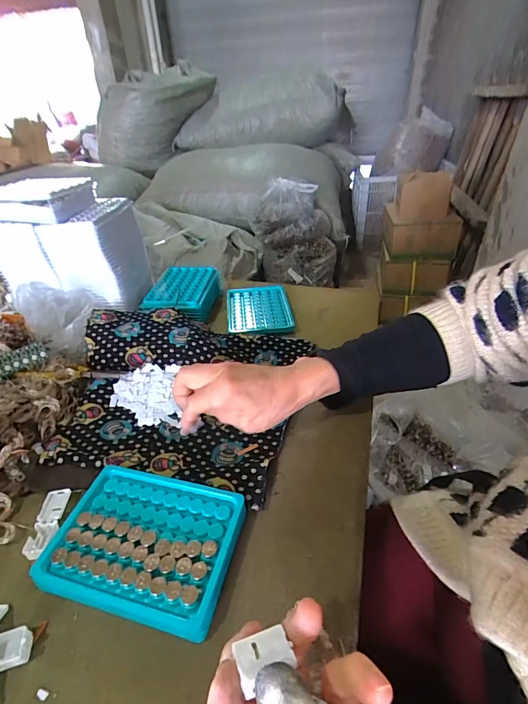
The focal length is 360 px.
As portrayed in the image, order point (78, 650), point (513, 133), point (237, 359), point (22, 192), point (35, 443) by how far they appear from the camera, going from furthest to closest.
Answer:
point (513, 133), point (22, 192), point (237, 359), point (35, 443), point (78, 650)

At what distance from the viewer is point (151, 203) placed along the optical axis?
1.886m

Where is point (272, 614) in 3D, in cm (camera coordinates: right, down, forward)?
(0.6, 18.1, 25.1)

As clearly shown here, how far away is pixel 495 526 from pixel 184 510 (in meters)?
0.224

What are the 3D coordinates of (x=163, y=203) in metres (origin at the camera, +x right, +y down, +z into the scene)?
(-0.551, -0.811, 1.981)

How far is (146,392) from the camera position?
0.425 meters

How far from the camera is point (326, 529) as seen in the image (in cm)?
29.8

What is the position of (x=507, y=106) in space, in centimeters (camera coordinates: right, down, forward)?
(116.5, -117.0, 173.3)

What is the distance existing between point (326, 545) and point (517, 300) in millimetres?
250

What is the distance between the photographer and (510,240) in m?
1.208

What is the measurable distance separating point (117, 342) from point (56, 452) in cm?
14.9

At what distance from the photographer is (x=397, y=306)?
1.824m

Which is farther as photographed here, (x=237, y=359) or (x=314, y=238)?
(x=314, y=238)

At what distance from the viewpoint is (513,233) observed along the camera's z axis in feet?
3.932

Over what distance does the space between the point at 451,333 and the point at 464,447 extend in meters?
0.793

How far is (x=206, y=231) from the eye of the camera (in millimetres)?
2085

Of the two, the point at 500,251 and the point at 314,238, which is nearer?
the point at 500,251

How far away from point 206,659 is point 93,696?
0.227 ft

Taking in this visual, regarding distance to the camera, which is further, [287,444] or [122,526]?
[287,444]

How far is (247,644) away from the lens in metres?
0.175

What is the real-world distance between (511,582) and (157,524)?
0.787 feet

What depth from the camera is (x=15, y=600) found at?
0.871 ft

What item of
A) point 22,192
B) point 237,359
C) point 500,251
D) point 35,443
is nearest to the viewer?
point 35,443
